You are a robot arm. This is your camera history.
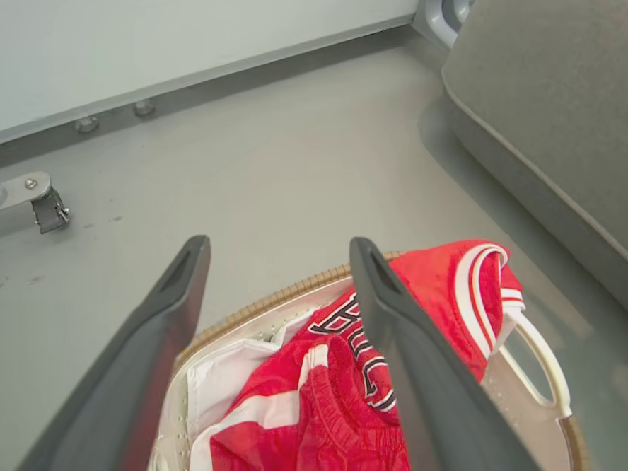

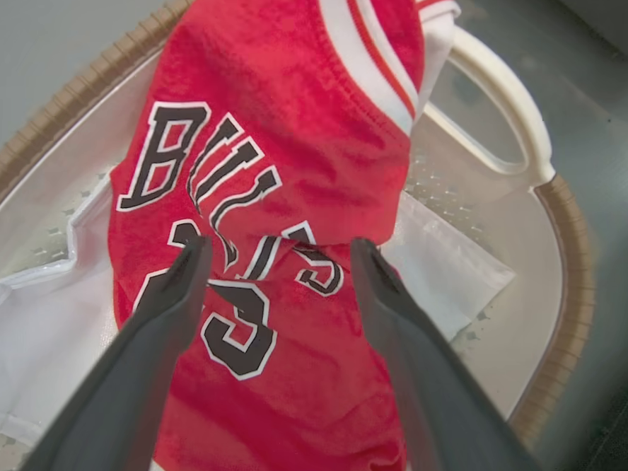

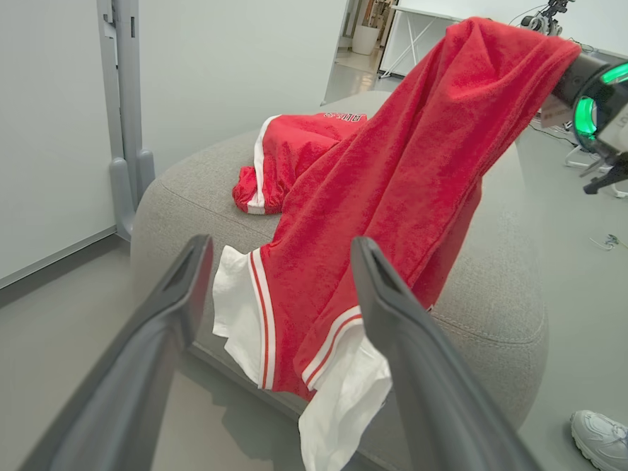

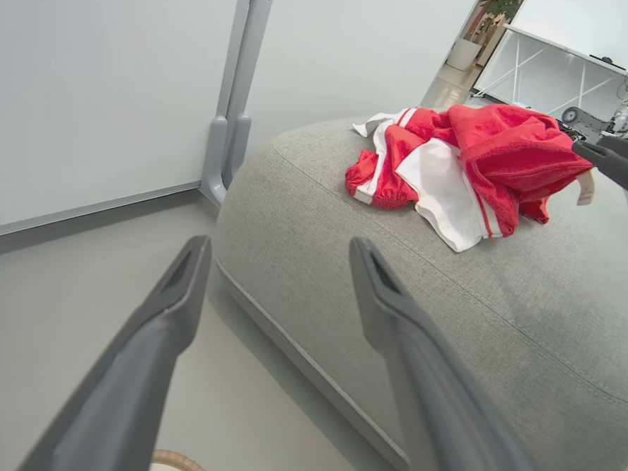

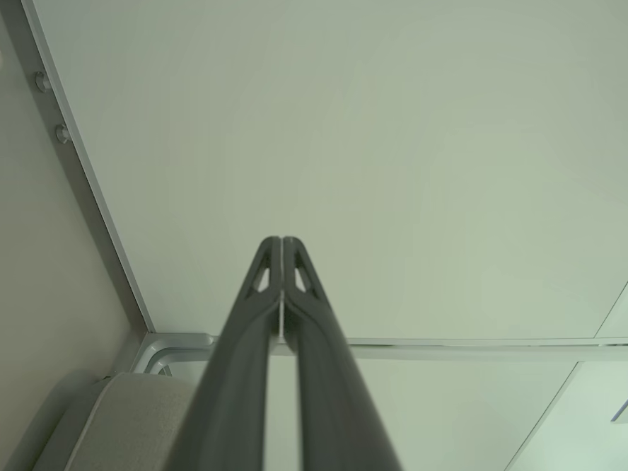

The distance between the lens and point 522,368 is 96.7 centimetres.
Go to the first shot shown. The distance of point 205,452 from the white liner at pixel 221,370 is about 6.3 centimetres.
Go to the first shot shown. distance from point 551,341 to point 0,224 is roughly 78.3 centimetres
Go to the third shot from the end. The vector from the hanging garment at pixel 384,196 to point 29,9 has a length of 57.2 centimetres.
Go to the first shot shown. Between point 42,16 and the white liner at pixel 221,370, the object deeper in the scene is point 42,16.
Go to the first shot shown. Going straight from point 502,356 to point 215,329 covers 24.2 centimetres.
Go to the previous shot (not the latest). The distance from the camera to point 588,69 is 304.8 centimetres.
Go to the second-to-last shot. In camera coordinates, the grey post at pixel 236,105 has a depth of 72.2 centimetres.
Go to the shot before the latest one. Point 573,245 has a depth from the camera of 45.8 centimetres.
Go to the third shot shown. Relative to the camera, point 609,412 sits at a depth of 76.0 centimetres.
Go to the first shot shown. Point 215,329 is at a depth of 27.5 centimetres.
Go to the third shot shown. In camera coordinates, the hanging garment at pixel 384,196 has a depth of 25.3 centimetres.
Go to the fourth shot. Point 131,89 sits 52.2 centimetres from the camera.
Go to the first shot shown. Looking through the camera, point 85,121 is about 54.5 centimetres away.
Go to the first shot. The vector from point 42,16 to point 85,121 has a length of 19.8 centimetres.
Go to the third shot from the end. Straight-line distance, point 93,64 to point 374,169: 57.1 centimetres.
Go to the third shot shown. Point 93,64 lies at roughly 54.7 centimetres from the camera.
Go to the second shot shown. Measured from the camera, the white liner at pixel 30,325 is 16.3 centimetres away.
